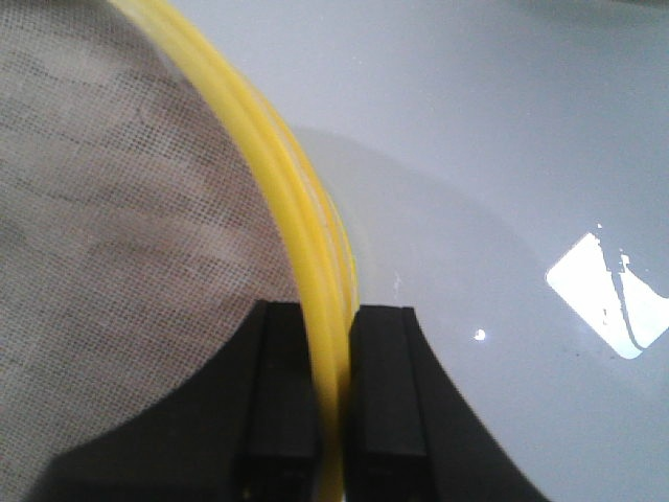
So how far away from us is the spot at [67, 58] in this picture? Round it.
14 centimeters
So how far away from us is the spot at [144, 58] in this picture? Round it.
14 centimeters
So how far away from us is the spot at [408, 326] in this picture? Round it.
11 centimeters
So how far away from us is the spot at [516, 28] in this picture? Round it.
25 centimeters
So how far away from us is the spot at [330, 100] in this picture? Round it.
26 centimeters
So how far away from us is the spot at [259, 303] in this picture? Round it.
11 centimeters
